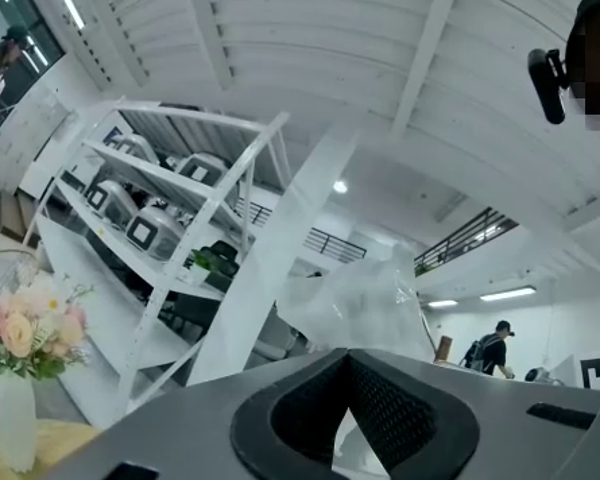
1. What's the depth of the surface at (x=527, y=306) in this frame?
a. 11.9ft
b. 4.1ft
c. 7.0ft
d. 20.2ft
c.
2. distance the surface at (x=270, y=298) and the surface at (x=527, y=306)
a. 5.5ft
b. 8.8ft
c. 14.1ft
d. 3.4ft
c.
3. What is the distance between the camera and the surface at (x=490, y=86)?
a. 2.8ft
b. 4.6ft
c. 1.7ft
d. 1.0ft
a.
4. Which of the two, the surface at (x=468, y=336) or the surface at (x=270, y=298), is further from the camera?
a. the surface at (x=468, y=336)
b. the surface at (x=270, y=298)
a.
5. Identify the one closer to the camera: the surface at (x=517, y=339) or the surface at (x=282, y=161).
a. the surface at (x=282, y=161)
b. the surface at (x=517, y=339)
a.
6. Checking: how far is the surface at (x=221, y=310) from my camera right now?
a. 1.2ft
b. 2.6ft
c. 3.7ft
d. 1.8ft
c.
